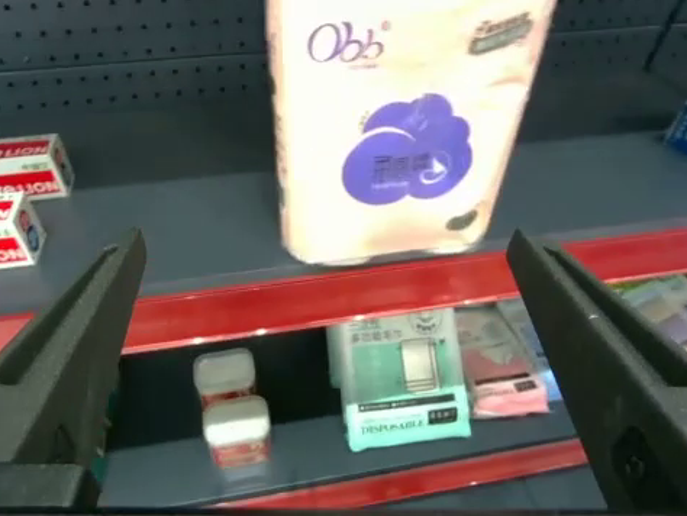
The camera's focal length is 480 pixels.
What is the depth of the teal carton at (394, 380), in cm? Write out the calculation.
Actual size ≈ 17.4 cm
Endpoints: (341, 388), (462, 371)
Size in the image = sqrt((462 - 341)^2 + (388 - 371)^2) = 122 px
Distance from the camera = focal length * actual size / size in the image = 480 * 17.4 / 122 = 68.5 cm
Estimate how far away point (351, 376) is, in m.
0.638
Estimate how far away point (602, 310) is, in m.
0.100
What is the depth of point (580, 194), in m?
0.386
